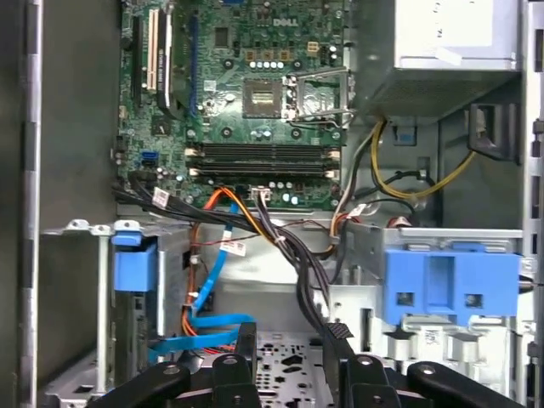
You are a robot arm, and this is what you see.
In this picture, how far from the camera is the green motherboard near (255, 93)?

Approximately 0.367 metres.

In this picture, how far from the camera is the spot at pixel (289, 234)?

Approximately 0.319 metres.

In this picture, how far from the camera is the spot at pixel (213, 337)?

Approximately 0.206 metres.

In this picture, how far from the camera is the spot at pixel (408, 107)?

Approximately 0.304 metres.

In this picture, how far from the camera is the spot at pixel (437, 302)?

Approximately 0.215 metres.

